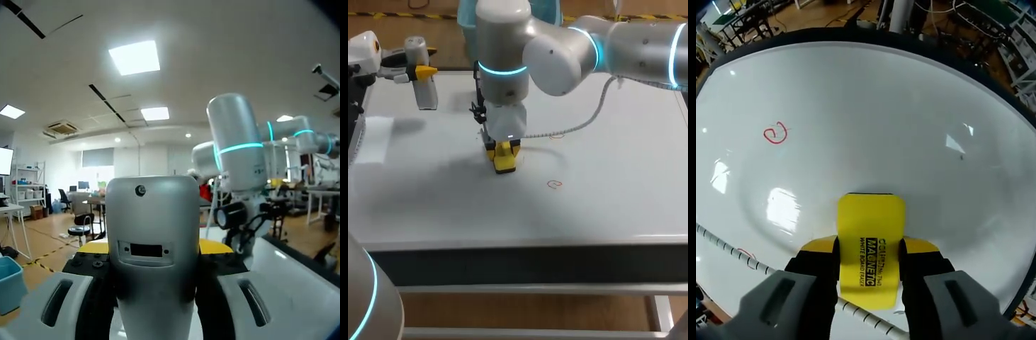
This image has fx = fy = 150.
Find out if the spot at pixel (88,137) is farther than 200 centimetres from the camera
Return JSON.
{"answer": true}
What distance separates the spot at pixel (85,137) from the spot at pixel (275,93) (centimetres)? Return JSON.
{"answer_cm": 513}
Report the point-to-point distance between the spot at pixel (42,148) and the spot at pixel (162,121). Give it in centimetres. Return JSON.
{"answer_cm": 404}
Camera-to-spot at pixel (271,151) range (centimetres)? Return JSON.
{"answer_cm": 411}
